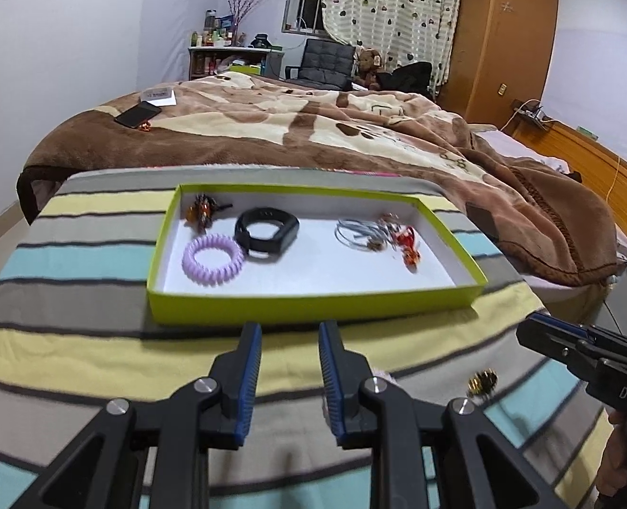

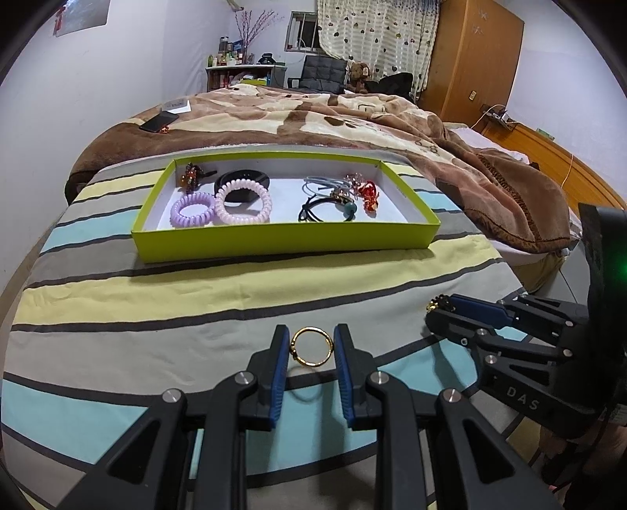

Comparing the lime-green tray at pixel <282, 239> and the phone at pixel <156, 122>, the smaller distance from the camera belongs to the lime-green tray.
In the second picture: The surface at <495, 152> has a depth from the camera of 736mm.
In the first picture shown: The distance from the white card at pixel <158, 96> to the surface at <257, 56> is 1728mm.
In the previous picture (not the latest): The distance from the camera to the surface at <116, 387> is 134mm.
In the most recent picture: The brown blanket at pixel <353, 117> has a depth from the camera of 912mm.
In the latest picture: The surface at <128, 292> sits 147mm from the camera.
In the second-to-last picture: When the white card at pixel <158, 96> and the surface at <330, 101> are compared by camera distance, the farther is the surface at <330, 101>.
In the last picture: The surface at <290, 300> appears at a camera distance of 167mm.
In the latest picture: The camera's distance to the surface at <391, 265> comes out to 205mm.
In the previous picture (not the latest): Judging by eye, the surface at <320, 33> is 2100mm from the camera.
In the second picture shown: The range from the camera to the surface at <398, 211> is 276mm.
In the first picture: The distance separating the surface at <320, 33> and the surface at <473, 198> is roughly 2340mm.
